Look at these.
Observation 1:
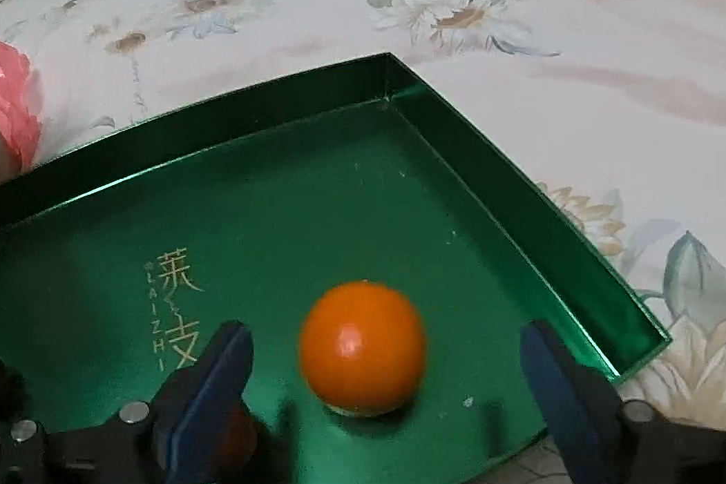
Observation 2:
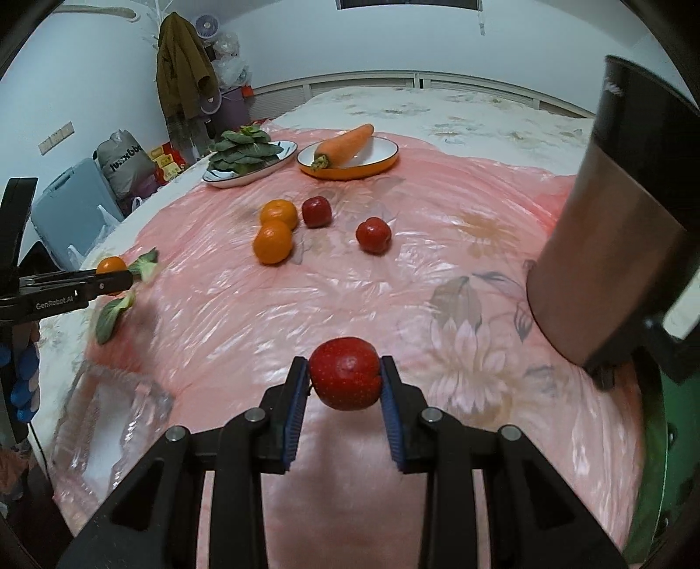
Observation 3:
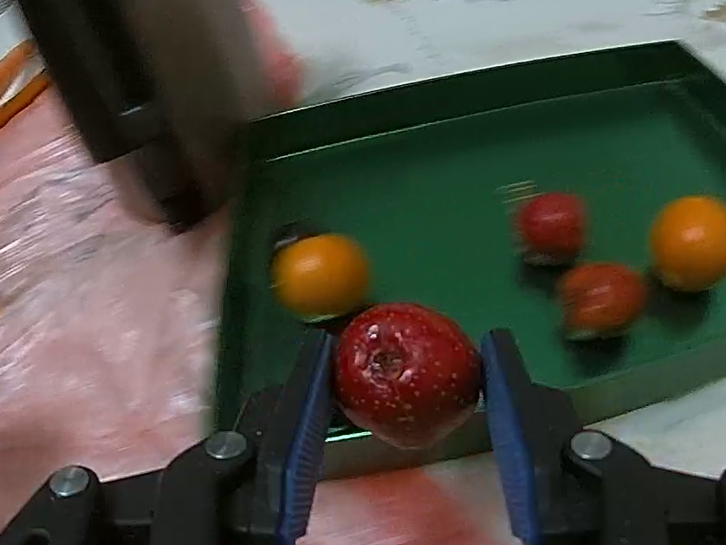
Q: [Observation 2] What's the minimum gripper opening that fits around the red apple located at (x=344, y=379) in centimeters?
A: Approximately 2.8 cm
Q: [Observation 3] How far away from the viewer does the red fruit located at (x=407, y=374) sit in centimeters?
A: Approximately 10.2 cm
